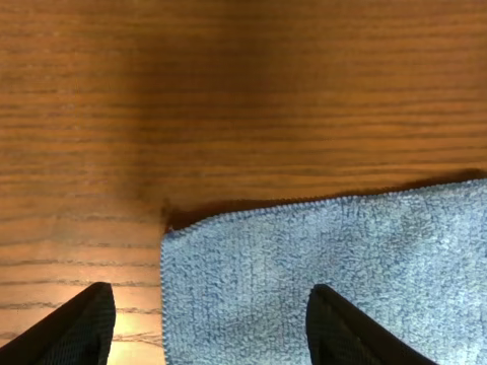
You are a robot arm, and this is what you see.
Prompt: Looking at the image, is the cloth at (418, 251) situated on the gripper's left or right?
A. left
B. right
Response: B

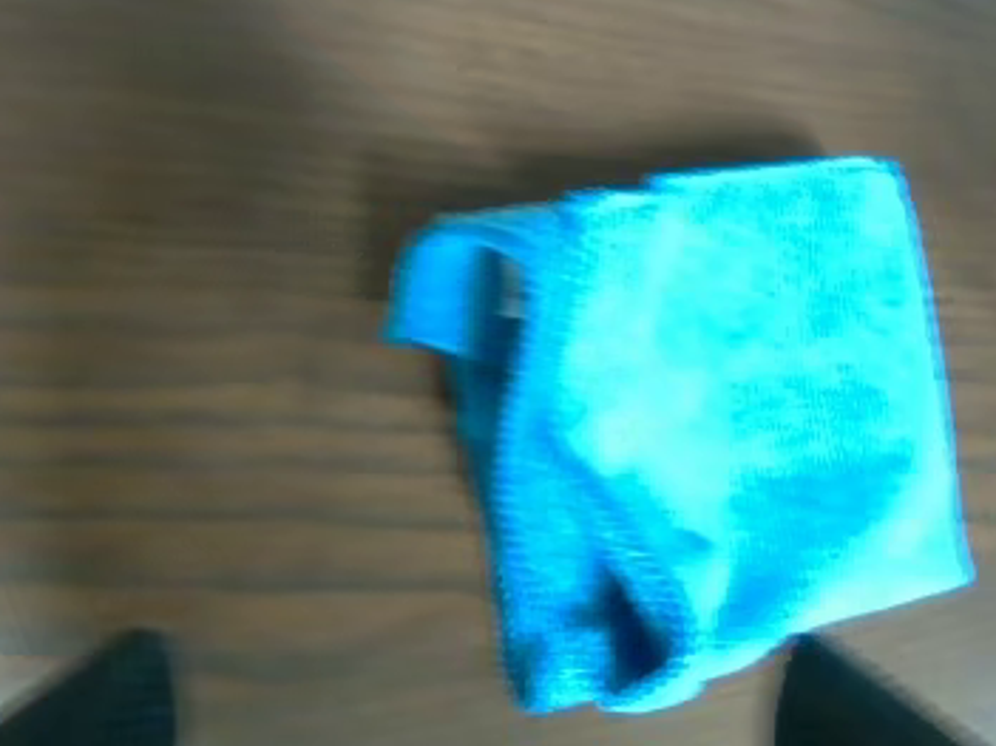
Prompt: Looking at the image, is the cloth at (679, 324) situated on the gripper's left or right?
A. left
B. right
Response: B

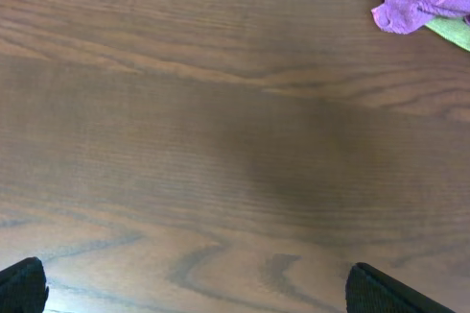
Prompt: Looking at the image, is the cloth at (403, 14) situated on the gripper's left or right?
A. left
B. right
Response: B

